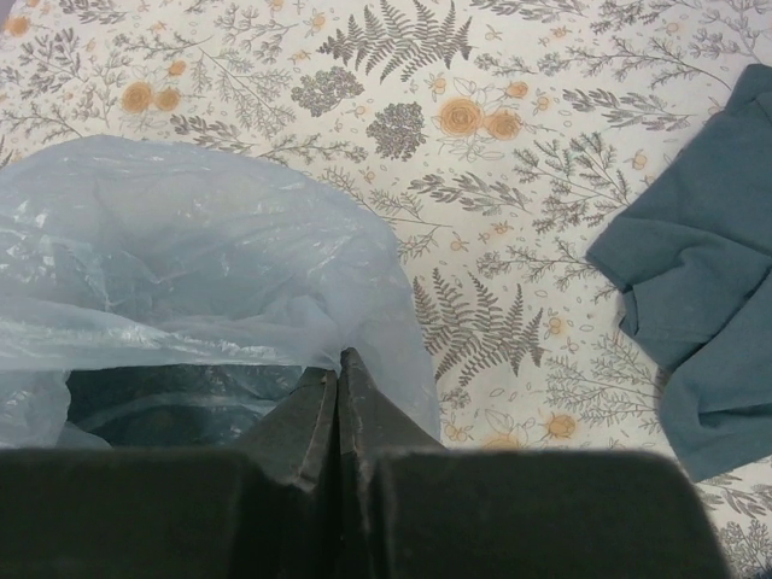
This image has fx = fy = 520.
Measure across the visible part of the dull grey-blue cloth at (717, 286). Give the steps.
Actual size ≈ 29.0 cm
Edge pixels: (717, 113), (717, 474)
Size in pixels = 474 - 113 = 361 px
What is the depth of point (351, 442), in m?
0.08
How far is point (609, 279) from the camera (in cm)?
43.0
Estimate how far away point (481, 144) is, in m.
0.48
